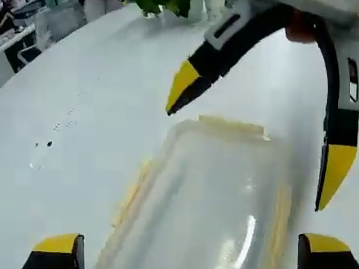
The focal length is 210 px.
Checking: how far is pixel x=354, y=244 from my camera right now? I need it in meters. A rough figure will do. 0.14
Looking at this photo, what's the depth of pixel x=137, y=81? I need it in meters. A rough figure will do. 0.40
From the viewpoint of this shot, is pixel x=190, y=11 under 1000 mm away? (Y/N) Y
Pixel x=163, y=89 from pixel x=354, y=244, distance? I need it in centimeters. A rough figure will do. 36
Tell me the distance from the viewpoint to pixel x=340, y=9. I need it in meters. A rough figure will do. 0.08
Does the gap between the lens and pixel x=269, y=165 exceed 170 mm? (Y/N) Y
